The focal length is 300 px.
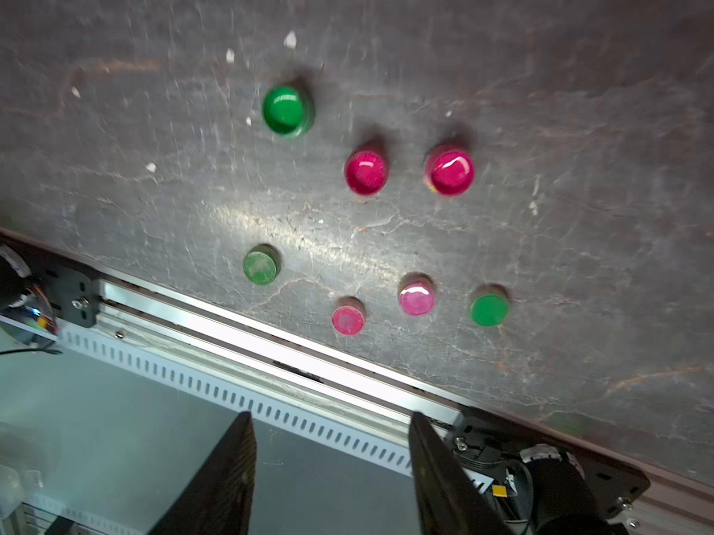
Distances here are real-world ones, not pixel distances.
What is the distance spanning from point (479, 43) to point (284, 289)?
24.0 cm

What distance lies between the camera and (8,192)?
272mm

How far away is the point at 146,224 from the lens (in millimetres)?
276

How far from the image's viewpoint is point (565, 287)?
27.3 centimetres

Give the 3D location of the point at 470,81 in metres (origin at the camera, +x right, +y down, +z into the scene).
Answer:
(0.079, -0.123, 0.218)

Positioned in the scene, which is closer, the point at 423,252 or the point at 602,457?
the point at 423,252

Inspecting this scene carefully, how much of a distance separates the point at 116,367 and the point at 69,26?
12.82 inches

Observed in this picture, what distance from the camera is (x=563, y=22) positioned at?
203mm

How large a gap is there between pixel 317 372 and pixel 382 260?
142 millimetres

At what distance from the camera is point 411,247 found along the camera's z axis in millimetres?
268

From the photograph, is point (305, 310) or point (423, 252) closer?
point (423, 252)

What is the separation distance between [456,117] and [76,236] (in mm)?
374

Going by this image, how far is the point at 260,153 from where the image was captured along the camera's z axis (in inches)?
9.64

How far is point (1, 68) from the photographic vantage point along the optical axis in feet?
0.75

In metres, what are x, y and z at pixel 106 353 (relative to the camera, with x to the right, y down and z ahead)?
(-0.300, 0.096, 0.338)

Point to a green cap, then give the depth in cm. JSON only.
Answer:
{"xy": [260, 264], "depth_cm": 27.2}

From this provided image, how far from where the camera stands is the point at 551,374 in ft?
1.01

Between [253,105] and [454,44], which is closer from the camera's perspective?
[454,44]
